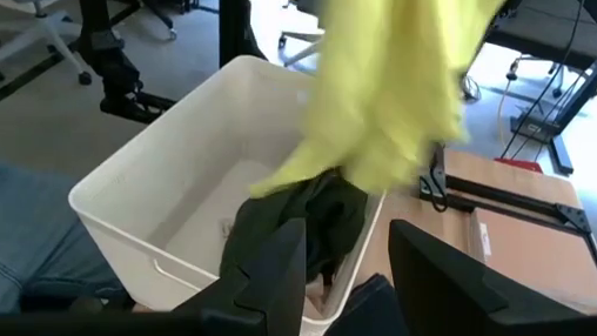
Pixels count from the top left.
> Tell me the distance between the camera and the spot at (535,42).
87.1 cm
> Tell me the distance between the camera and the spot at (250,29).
61.6 cm
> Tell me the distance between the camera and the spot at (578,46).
86.2 cm
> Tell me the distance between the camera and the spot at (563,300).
60.1 cm
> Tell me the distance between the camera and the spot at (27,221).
61.8 cm
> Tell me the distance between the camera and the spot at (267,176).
71.7 cm
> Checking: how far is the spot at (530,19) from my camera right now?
92.7 cm
